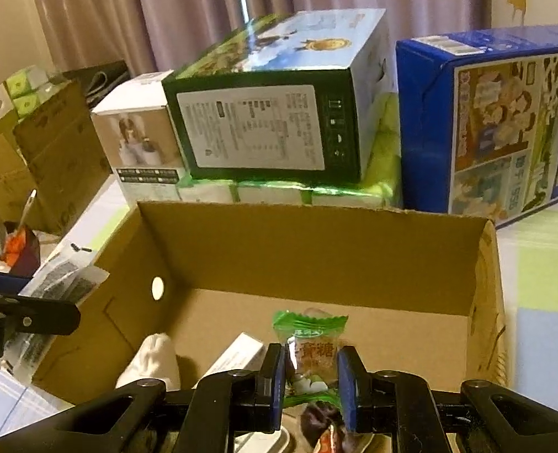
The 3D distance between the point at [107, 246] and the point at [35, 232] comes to 40.3 inches.
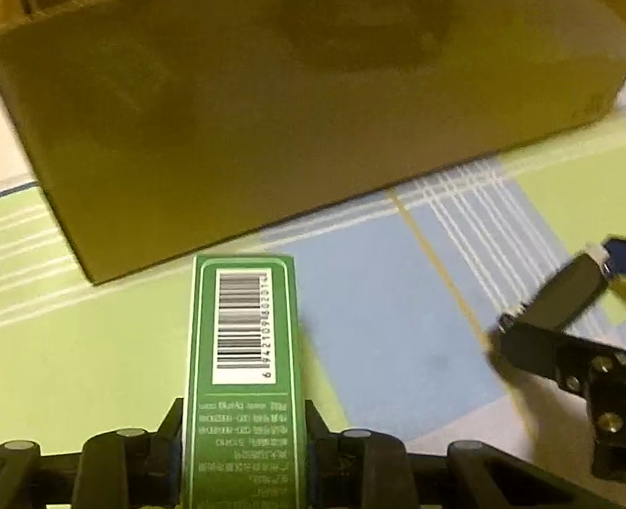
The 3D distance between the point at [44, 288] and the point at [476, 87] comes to 8.0 inches.
